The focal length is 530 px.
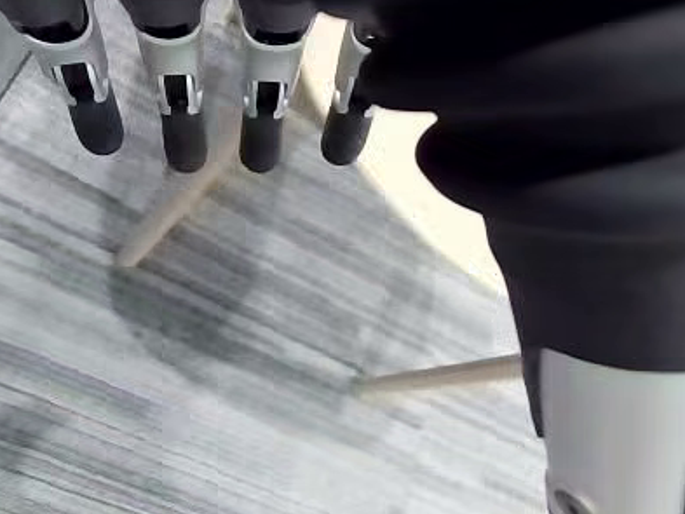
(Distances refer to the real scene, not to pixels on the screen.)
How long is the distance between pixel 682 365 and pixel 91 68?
0.128 m

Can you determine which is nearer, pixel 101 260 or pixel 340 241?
pixel 101 260

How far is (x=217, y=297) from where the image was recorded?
613mm

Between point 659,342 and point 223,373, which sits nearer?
point 659,342

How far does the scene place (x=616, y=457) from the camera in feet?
0.266

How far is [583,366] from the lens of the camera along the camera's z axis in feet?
0.249

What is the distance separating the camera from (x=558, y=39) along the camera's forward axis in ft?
0.168

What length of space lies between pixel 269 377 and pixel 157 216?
22.9 centimetres

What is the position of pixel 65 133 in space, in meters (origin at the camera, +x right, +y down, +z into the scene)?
(-0.323, -0.144, 0.574)

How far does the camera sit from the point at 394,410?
69.3cm

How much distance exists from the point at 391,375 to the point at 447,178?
0.618m

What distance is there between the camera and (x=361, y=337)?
2.276 feet

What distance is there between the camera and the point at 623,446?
0.260 feet

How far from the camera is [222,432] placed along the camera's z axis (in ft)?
1.902

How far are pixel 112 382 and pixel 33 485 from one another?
4.46 inches

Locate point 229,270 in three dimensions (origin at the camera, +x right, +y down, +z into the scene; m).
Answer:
(-0.140, 0.017, 0.628)

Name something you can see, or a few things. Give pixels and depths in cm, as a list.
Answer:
- wooden chair [178, 208]: 57.1 cm

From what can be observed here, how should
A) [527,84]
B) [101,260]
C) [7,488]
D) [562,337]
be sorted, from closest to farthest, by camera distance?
[527,84]
[562,337]
[7,488]
[101,260]
